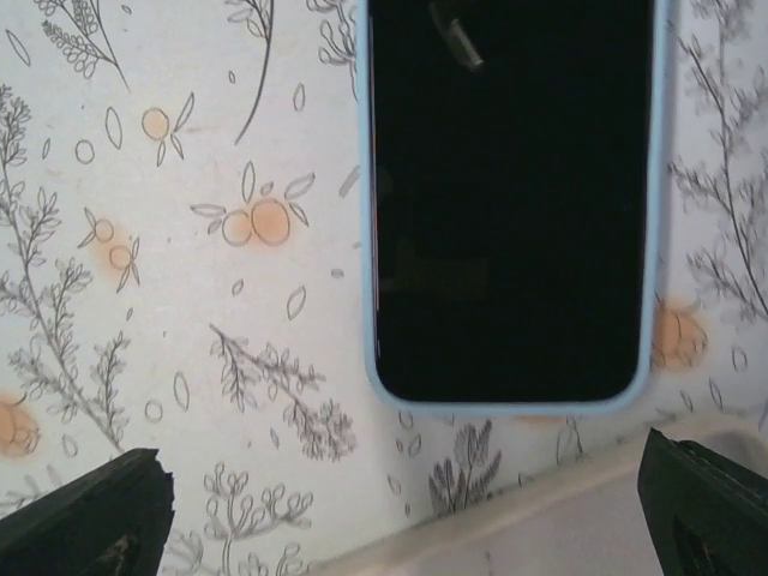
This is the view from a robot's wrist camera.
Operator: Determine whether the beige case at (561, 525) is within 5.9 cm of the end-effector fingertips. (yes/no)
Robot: no
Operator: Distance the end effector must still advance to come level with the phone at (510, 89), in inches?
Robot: 2.7 in
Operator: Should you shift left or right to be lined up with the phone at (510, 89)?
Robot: right
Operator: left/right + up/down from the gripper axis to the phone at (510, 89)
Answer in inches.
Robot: 0.9 in to the right, then 2.5 in up
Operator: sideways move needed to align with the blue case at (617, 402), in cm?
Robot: 5.4 cm to the right
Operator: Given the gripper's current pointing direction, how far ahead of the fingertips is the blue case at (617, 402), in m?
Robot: 0.043 m
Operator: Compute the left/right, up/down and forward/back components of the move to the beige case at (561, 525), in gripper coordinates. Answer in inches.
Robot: 1.7 in to the right, then 2.3 in down, then 1.6 in forward
